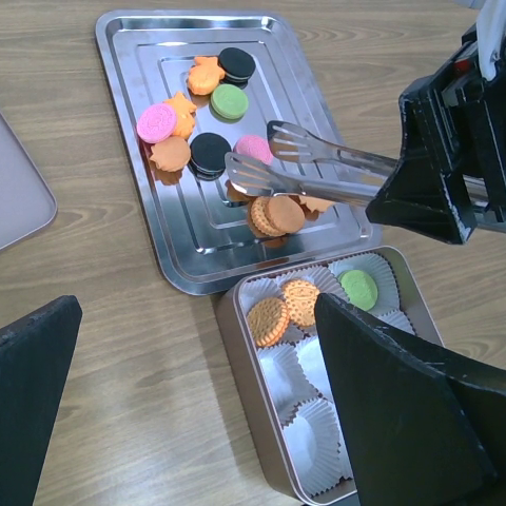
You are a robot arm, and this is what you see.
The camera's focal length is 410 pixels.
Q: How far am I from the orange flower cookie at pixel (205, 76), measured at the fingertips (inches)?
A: About 15.3 in
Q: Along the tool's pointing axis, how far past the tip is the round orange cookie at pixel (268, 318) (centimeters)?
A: About 11.0 cm
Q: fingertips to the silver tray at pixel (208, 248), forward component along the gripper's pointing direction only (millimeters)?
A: About 189 mm
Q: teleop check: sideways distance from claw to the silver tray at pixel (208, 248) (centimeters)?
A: Right 1.0 cm
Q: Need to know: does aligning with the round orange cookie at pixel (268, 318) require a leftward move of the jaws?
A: No
